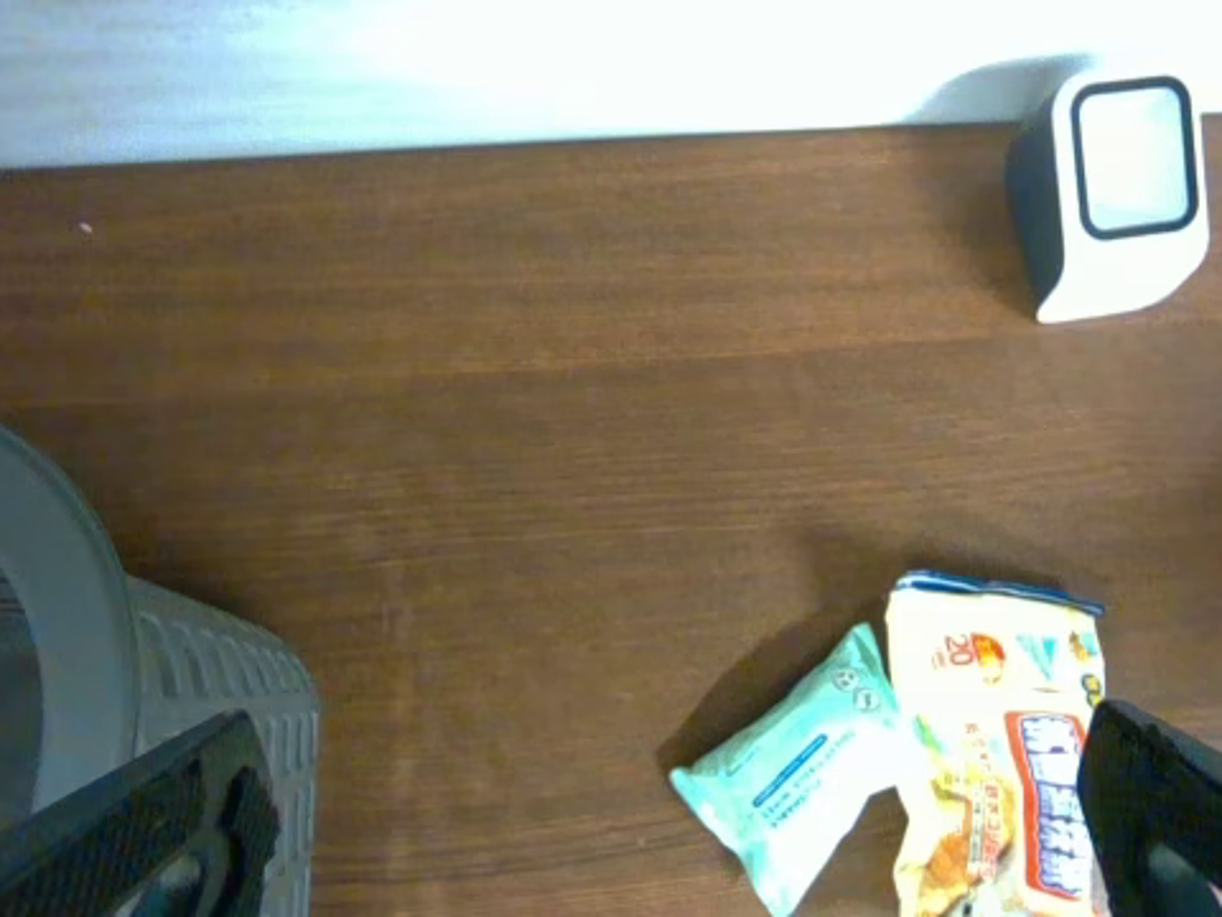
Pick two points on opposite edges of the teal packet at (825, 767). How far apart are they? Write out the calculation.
True size ≈ 10.9 cm
Endpoints: (727, 845), (897, 711)
Size in the image = √((897 - 727)² + (845 - 711)²) = 216 px
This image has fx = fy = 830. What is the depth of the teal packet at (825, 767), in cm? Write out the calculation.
Distance = focal length · true size / size in the image = 830 · 10.9 / 216 = 41.9 cm
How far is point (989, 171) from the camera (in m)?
0.537
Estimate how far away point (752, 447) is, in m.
0.482
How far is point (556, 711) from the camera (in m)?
0.440
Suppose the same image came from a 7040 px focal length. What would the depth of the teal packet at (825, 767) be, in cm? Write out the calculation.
Distance = focal length · true size / size in the image = 7040 · 10.9 / 216 = 355.3 cm
